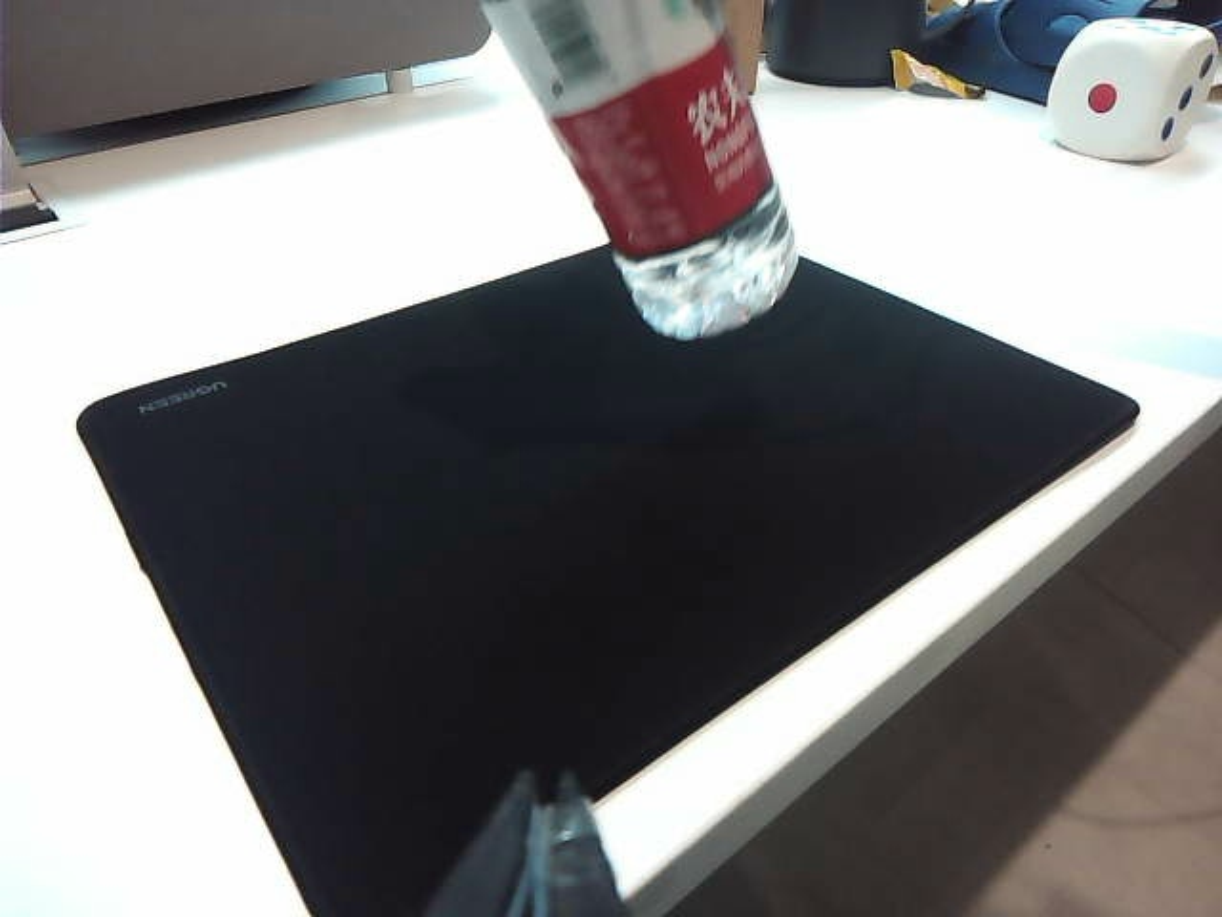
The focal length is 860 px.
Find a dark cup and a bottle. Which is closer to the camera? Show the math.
Dark cup: pixel (833, 42), depth ~ 77.9 cm
Bottle: pixel (634, 81), depth ~ 25.0 cm
Depths: 25.0 < 77.9
Answer: bottle
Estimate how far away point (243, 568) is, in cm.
29.1
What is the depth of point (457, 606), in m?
0.276
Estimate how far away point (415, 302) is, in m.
0.453
